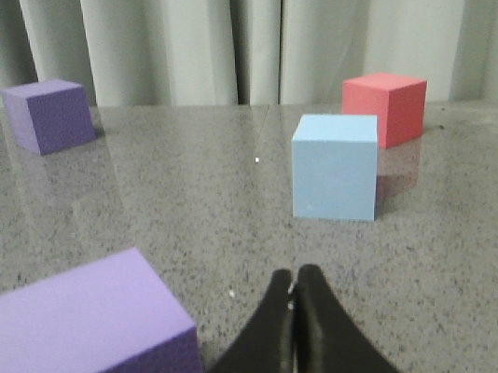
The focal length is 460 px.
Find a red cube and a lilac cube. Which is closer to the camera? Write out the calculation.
Red cube: pixel (384, 108), depth ~ 45.0 cm
Lilac cube: pixel (89, 337), depth ~ 15.0 cm
Depths: 15.0 < 45.0
Closer: lilac cube
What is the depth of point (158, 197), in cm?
37.5
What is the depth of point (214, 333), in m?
0.233
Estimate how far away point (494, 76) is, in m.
0.640
